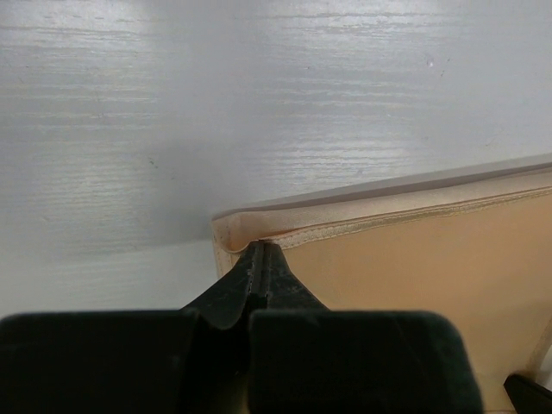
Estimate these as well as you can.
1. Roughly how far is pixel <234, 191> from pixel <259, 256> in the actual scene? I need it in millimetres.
around 39 mm
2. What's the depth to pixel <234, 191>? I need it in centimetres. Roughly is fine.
around 15 cm
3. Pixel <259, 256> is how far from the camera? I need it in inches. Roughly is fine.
around 5 in
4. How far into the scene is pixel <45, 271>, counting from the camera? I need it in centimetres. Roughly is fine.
around 15 cm
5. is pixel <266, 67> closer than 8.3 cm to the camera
no
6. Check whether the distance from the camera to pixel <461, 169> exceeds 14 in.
no
